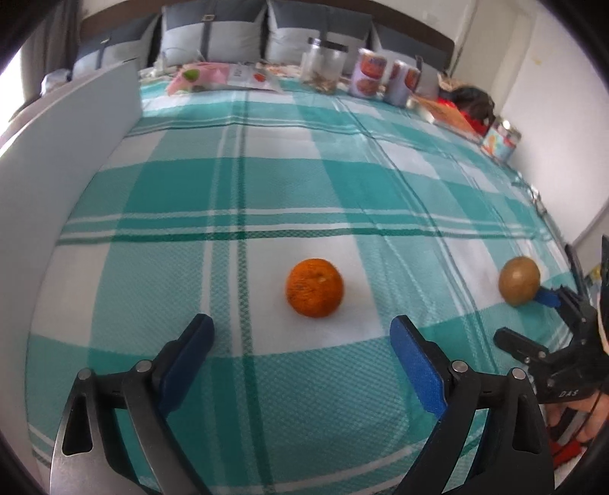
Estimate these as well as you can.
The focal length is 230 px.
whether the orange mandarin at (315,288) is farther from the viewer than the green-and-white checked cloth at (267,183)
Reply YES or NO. NO.
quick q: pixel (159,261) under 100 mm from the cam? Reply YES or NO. NO.
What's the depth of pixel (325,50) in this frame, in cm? Close to 33.0 cm.
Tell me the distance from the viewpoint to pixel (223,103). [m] Looks like 0.293 m.
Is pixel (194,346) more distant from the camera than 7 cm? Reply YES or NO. YES.
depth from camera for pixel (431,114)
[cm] 44.2 cm or so.
